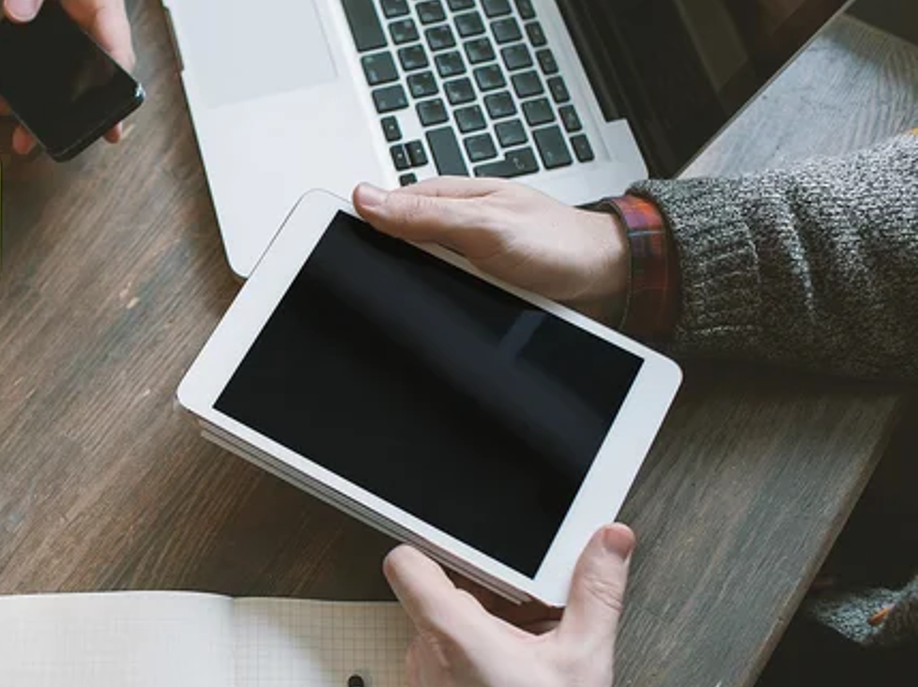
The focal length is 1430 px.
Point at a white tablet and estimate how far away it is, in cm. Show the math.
Position in the image: (431, 399)
Edge pixels: (230, 313), (628, 484)
Size in pixels = sqrt((628 - 230)^2 + (484 - 313)^2) = 433 px
True size: about 20.6 cm
Distance from the camera = focal length * true size / size in pixels = 1430 * 20.6 / 433 = 68.0 cm
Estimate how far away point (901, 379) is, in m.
0.731
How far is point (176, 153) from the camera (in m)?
0.783
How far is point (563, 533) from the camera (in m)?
0.672
